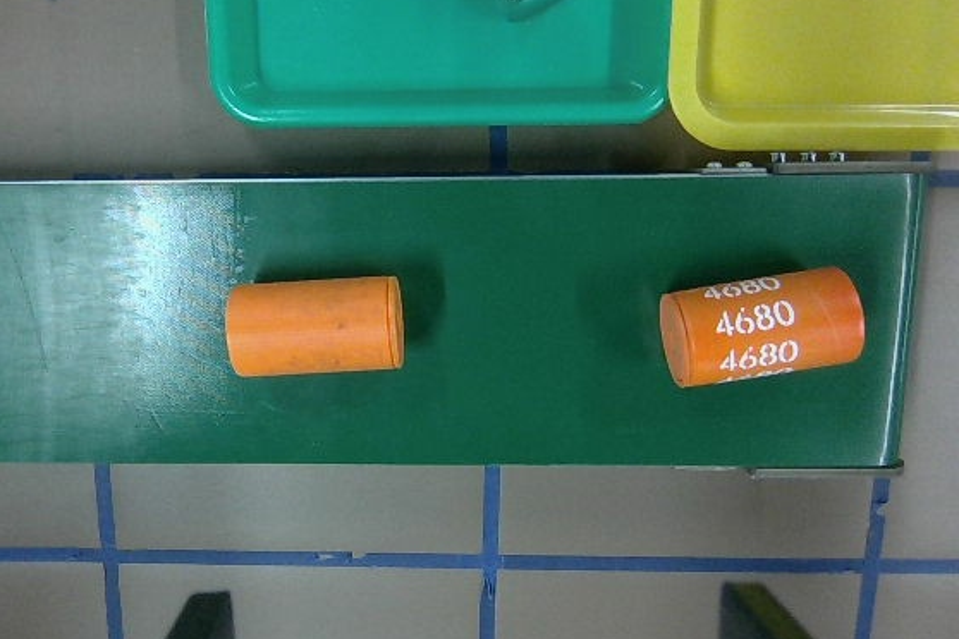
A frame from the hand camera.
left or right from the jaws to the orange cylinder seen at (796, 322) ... Right.
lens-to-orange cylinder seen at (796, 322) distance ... 37.2 cm.
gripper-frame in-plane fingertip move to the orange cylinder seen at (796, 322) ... 16.6 cm right, 3.2 cm up.
